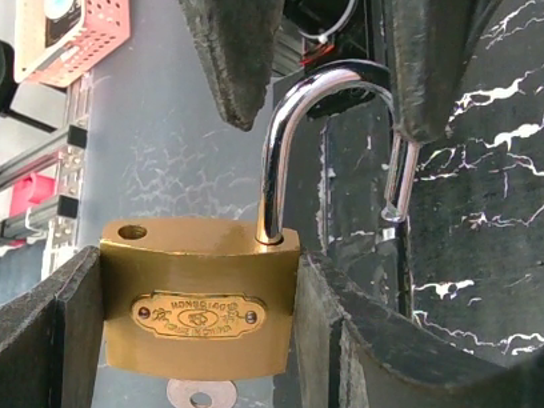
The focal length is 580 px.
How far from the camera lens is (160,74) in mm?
727

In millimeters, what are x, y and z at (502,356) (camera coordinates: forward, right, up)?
(366, 140, -93)

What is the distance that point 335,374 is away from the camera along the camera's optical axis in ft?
0.286

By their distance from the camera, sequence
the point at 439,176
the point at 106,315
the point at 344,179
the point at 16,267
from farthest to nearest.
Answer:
the point at 16,267 > the point at 344,179 > the point at 439,176 > the point at 106,315

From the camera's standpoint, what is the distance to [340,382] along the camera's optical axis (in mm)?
83

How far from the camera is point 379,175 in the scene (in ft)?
1.506

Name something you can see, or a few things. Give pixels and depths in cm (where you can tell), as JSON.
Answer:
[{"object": "key", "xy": [199, 399]}, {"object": "brass padlock", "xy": [199, 311], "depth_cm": 13.8}]

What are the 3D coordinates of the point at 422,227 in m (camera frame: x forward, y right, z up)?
(0.424, 0.107, -0.017)

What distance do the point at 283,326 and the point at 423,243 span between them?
11.62 inches

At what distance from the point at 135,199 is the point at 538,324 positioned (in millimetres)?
484

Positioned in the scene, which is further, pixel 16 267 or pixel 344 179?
pixel 16 267

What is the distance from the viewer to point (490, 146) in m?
0.403

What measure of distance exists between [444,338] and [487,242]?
6.9cm

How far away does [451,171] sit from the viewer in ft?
1.373

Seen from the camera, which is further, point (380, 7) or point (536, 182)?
point (380, 7)

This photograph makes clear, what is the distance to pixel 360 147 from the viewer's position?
47.8 centimetres

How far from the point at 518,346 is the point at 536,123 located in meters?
0.142

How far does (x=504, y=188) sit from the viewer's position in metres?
0.389
